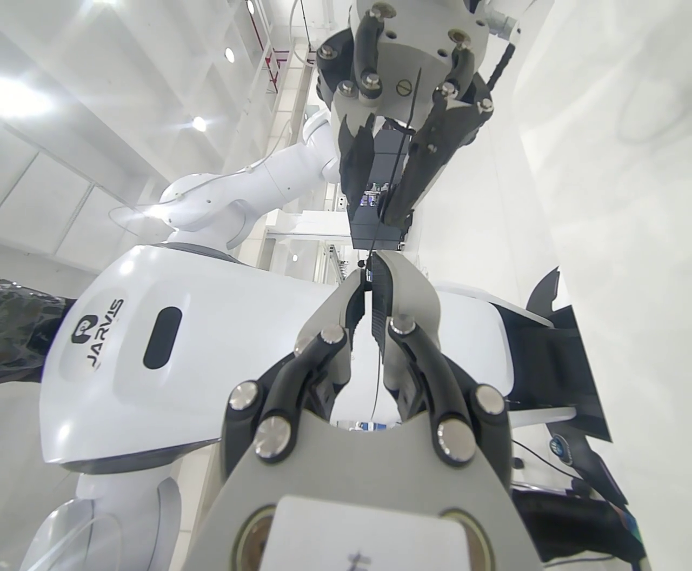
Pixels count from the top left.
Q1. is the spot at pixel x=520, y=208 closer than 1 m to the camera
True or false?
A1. False

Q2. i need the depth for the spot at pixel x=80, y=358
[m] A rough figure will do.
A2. 0.26 m

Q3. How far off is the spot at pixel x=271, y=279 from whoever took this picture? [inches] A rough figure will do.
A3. 14 in

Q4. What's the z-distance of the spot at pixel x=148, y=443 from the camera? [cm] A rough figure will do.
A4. 27 cm

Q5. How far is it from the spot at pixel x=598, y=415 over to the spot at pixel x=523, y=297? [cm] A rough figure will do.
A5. 106 cm

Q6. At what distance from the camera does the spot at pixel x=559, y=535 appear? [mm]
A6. 616 mm

